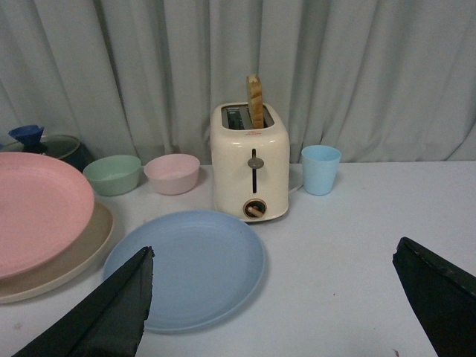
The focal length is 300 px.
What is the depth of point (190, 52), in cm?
56.1
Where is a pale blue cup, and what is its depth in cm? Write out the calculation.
Position in the image: (328, 158)
Edges: (321, 145), (321, 195)
Size in the image = 195 − 145 = 50 px
Real size ≈ 10.4 cm
Depth = focal length × real size ÷ size in the image = 300 × 10.4 ÷ 50 = 62.4 cm
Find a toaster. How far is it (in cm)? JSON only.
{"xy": [250, 158], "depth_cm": 45.4}
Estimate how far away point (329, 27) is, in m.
0.54
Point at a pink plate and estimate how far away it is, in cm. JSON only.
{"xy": [47, 197], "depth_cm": 46.2}
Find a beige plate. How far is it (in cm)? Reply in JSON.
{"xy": [45, 278], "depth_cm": 41.9}
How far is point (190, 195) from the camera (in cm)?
61.3
